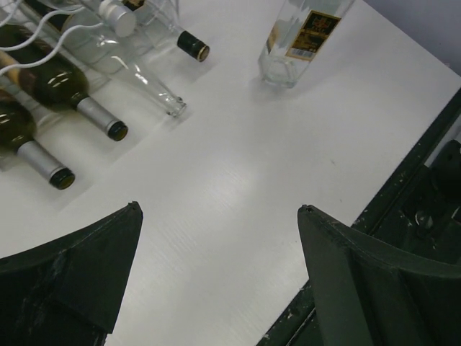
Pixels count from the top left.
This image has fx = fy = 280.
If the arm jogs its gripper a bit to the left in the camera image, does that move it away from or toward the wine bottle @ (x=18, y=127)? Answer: Toward
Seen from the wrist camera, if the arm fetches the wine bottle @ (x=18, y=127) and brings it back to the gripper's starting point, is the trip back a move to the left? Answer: No
